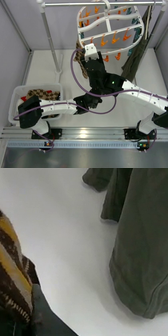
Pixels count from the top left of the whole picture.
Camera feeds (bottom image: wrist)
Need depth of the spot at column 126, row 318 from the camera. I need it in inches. 14.8
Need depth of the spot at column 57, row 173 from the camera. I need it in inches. 20.3
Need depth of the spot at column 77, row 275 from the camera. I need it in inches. 16.0
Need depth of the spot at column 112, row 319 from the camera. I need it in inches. 14.7
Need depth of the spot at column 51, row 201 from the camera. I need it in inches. 18.8
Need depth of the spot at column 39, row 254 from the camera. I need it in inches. 16.6
